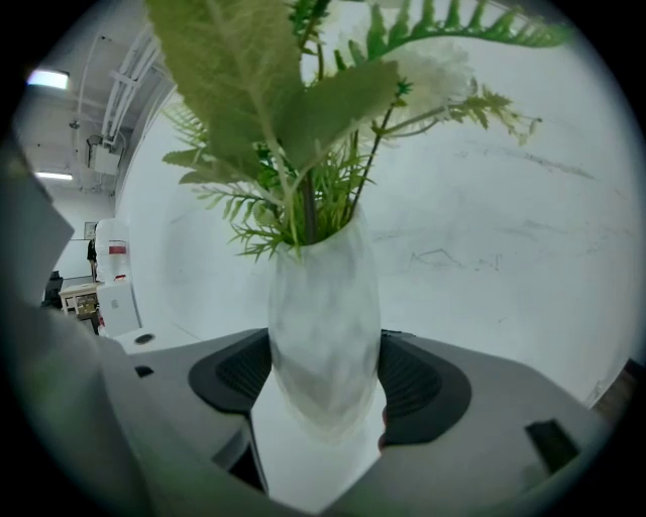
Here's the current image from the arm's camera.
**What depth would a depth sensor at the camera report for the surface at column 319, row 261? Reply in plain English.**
The camera is separated from the surface at column 319, row 261 by 2.5 inches.

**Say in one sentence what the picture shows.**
A gripper with black ribbed pads holds a white vase filled with green foliage and a pale flower.

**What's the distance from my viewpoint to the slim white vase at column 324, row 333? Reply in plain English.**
Measured from the camera, the slim white vase at column 324, row 333 is 2.5 inches away.

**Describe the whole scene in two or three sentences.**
A wide-angle camera looks past a gripper's grey jaws, whose black pads sit on either side of a white vase holding leafy greenery and a pale bloom. Behind it is a white surface with faint grey marks. On the left, part of a room can be seen, with ceiling lights, overhead pipes and some furniture.

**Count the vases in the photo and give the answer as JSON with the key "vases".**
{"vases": 1}

